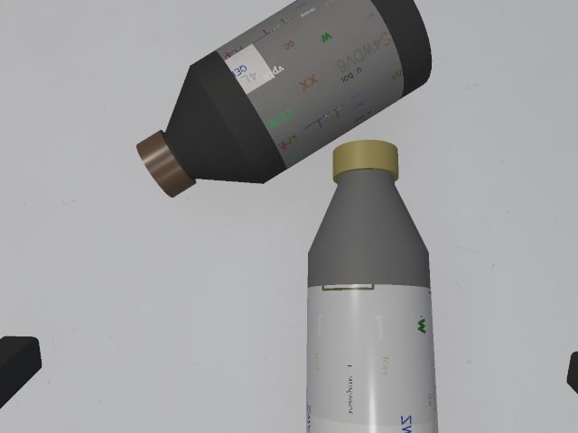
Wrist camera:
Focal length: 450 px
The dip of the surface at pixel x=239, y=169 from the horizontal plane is 74°.
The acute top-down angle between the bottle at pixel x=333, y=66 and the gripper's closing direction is 33°.
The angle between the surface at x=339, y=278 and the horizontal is 28°.
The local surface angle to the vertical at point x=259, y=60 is 88°.
